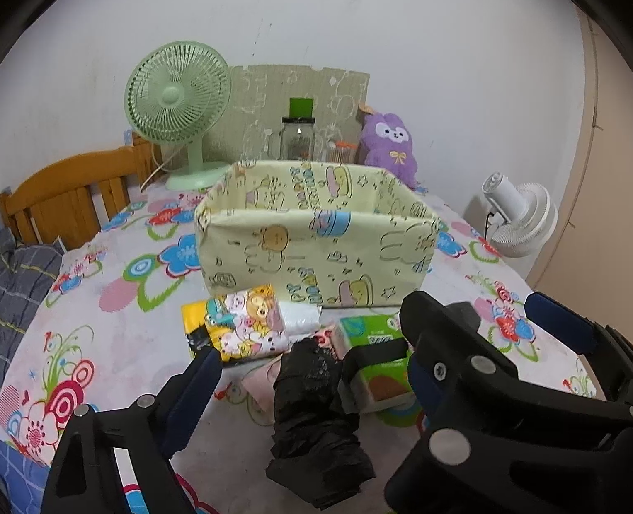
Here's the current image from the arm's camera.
Looking through the camera, the point at (191, 113) is about 37 cm away.
The range from the camera to the point at (320, 495) is 8 cm.
From where the picture was taken, the point at (365, 278) is about 21 cm away.
